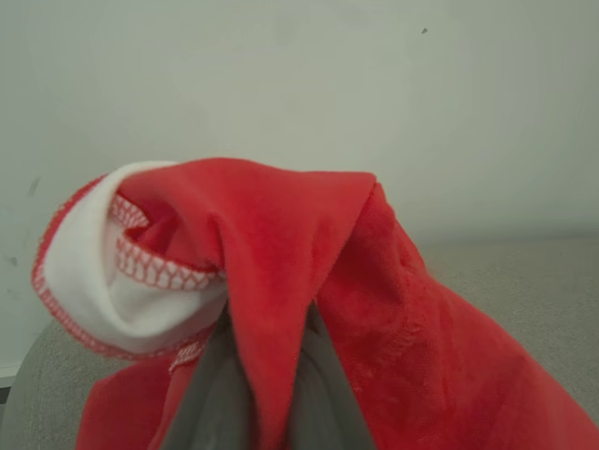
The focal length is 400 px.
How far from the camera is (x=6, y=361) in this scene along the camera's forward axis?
47.6 centimetres

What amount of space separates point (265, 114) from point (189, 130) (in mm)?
75

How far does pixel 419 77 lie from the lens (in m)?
0.416

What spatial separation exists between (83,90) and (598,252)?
1.728 feet

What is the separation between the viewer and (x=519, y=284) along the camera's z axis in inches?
13.14

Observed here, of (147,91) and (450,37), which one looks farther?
(450,37)

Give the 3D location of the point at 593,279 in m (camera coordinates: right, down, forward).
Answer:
(0.275, 0.051, 0.368)

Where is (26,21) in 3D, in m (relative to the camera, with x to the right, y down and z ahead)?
(-0.202, -0.151, 0.291)

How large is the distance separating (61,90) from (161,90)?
0.263 feet

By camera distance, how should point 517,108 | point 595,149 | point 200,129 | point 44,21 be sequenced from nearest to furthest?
point 44,21
point 200,129
point 517,108
point 595,149

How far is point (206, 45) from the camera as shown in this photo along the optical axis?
1.123 feet

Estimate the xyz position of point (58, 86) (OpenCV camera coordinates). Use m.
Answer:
(-0.198, -0.114, 0.323)

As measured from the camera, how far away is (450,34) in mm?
397

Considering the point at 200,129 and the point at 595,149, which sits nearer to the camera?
the point at 200,129

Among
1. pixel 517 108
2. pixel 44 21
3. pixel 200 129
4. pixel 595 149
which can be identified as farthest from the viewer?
pixel 595 149

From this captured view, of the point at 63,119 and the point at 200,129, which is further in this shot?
the point at 200,129

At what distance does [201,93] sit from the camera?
36.4 centimetres

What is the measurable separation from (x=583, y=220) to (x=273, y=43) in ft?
1.802

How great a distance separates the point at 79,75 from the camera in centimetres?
32.3

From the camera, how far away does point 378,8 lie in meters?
0.366

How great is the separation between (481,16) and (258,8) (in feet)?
0.704

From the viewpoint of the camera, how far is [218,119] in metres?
0.384

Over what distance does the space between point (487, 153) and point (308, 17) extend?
10.84 inches
